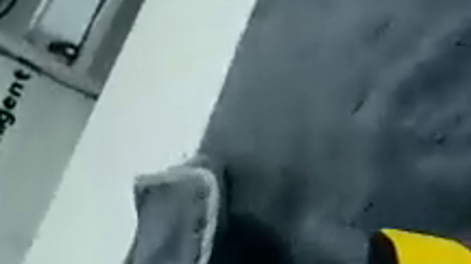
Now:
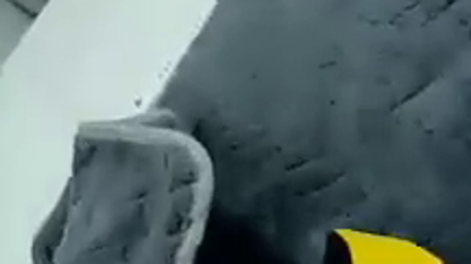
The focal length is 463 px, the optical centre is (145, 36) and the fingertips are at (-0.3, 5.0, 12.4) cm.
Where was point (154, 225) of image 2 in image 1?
[187, 229]
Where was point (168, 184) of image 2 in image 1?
[193, 201]
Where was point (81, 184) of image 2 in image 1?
[143, 219]
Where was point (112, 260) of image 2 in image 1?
[166, 261]
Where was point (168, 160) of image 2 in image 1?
[192, 187]
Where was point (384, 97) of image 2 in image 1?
[339, 113]
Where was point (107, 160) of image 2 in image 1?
[157, 198]
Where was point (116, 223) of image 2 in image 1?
[167, 234]
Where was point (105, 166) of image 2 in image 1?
[156, 203]
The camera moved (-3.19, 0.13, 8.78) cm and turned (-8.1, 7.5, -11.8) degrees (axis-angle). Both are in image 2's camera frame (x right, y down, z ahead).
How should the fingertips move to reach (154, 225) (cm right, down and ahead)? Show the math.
In image 1: (187, 229)
Lens distortion: too large to triangulate
Estimated depth ~ 16.7 cm
Right of the camera ~ 0.3 cm
Down from the camera ~ 7.3 cm
Offset = (right, down, depth) - fingertips = (0.3, 7.3, 16.7) - (-0.3, 5.0, 12.4) = (0.6, 2.3, 4.3) cm
Between the fingers? no
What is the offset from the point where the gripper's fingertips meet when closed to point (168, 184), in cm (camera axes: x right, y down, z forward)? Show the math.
In image 1: (193, 201)
Lens distortion: small
With the camera's turn undone = (193, 201) rotated by (8.1, -7.5, 11.8) degrees = (105, 130)
Parallax in x = 105 - 168 = -63 px
Pixels from centre = 105 - 145 = -40 px
Depth = (focal length * move right - pixels from centre * move ahead) / parallax = (463 * (-3.19) - (-40) * 8.78) / (-63) = (-1476.97 - (-351.2)) / (-63) = -1125.77 / (-63) = 17.9 cm
Right of the camera ~ 0.9 cm
Down from the camera ~ 5.9 cm
Offset = (right, down, depth) - fingertips = (0.9, 5.9, 17.9) - (-0.3, 5.0, 12.4) = (1.2, 0.9, 5.5) cm
Between the fingers? no
